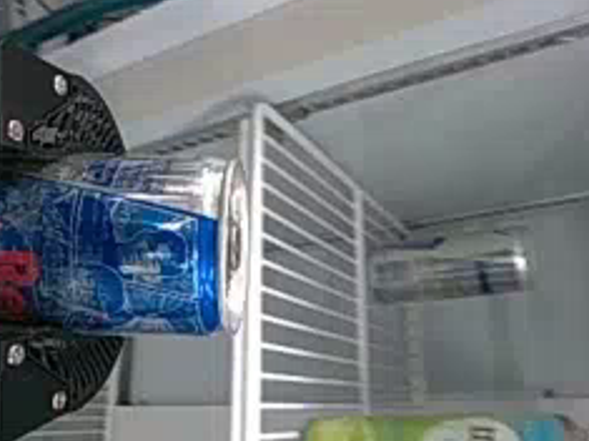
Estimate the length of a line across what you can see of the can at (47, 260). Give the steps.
Actual span: about 4.4 cm
Edges: (47, 164), (47, 324)
Span in pixels = 324 - 164 = 160 px
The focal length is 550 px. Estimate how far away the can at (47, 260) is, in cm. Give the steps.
Distance from the camera = focal length * actual span / span in pixels = 550 * 4.4 / 160 = 15.1 cm
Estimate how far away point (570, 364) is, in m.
0.538
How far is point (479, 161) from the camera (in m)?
0.459
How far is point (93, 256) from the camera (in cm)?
14.5
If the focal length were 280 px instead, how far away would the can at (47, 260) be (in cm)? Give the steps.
Distance from the camera = focal length * actual span / span in pixels = 280 * 4.4 / 160 = 7.7 cm
